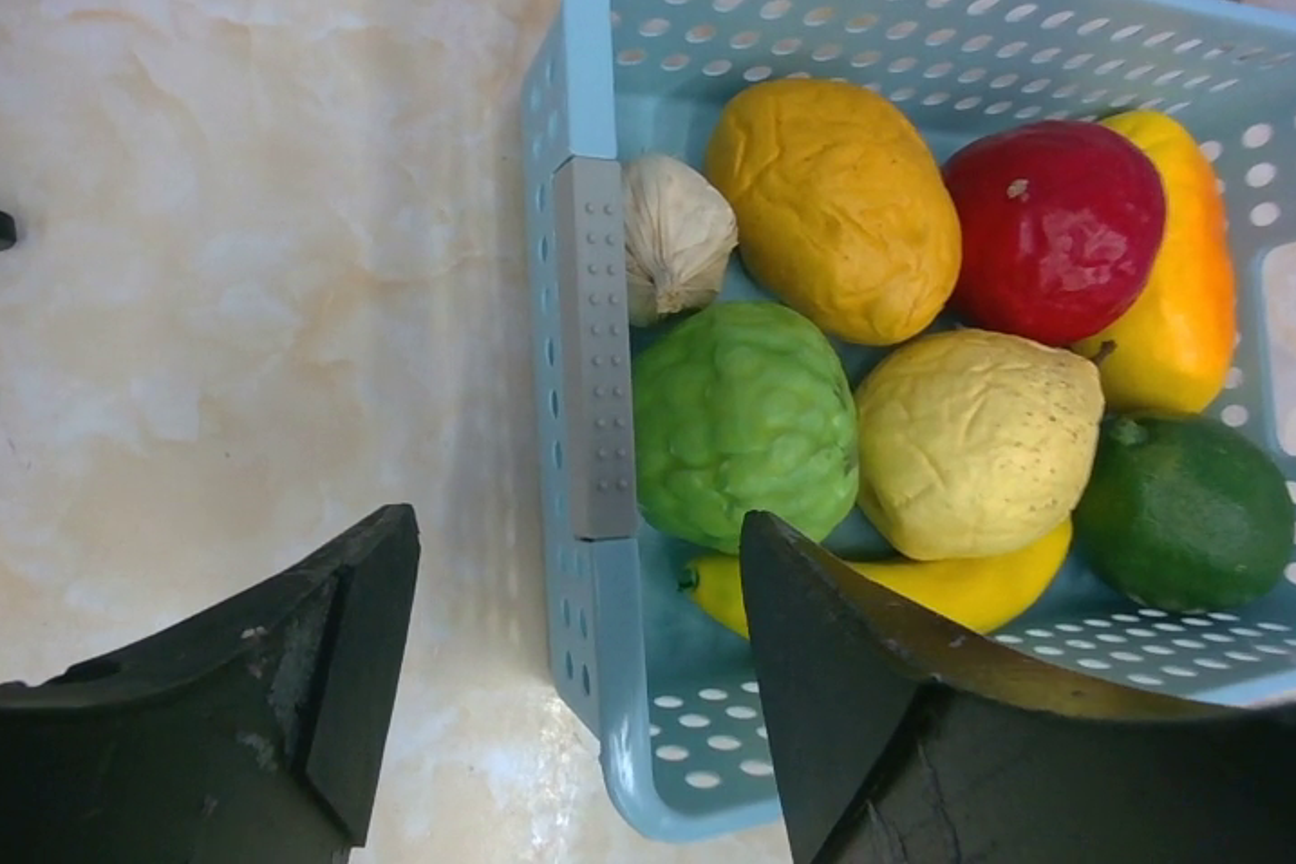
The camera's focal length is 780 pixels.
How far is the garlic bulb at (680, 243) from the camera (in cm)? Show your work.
Real span ≈ 4.1 cm
Edge pixels: (678, 162), (683, 310)
Span in pixels = sqrt((683 - 678)^2 + (310 - 162)^2) = 148 px
Distance from the camera = focal length * real span / span in pixels = 780 * 4.1 / 148 = 21.6 cm
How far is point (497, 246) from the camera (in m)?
0.243
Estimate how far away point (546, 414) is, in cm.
23.2
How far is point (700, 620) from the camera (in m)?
0.255
